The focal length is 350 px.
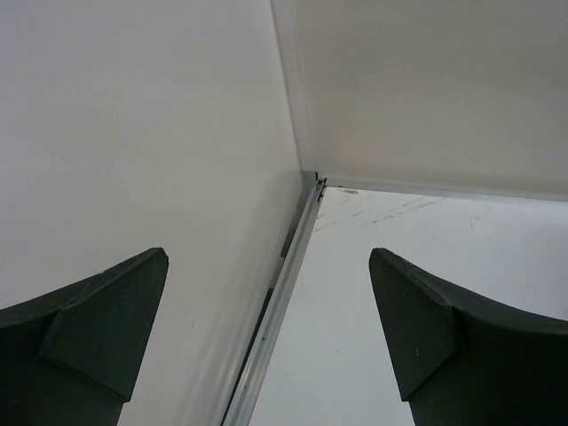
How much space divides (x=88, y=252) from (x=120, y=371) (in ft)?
0.739

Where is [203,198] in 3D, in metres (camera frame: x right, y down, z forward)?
(-0.108, -0.026, 0.455)

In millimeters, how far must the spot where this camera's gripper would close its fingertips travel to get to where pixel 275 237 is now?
580

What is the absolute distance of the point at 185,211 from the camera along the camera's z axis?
0.420m

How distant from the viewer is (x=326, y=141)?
73.9 centimetres

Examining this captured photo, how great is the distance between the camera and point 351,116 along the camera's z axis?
66.9cm

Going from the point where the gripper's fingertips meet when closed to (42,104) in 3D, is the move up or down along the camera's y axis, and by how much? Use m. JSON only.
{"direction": "up", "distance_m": 0.096}

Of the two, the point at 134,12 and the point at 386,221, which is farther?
the point at 386,221

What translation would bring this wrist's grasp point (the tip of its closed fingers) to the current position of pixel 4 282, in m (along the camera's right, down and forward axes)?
(-0.187, 0.028, 0.085)

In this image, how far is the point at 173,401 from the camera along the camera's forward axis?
44.4 centimetres

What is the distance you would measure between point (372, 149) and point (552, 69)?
12.17 inches

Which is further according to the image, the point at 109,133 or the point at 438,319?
the point at 109,133

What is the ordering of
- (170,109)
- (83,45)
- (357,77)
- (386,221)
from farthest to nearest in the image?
(386,221)
(357,77)
(170,109)
(83,45)

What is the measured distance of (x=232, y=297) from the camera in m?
0.574

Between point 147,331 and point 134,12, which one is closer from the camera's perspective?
point 147,331

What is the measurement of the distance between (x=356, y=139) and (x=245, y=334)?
43.7 cm

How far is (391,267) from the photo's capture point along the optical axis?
0.124 meters

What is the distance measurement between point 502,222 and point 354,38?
425 millimetres

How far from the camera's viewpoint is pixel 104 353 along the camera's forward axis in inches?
3.68

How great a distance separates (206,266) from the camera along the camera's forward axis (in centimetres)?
48.2

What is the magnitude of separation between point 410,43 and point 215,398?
0.635 m

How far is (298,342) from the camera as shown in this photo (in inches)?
22.53

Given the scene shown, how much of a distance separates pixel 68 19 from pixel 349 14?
411 millimetres

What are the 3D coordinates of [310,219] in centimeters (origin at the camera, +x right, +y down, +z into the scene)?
(5.1, 0.4, 74.3)

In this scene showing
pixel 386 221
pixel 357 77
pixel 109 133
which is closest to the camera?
pixel 109 133

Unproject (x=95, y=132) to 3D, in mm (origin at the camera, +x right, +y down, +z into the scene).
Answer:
(-158, -71, 285)

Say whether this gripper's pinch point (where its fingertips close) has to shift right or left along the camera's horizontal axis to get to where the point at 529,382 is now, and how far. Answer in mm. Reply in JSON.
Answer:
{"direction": "right", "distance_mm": 48}
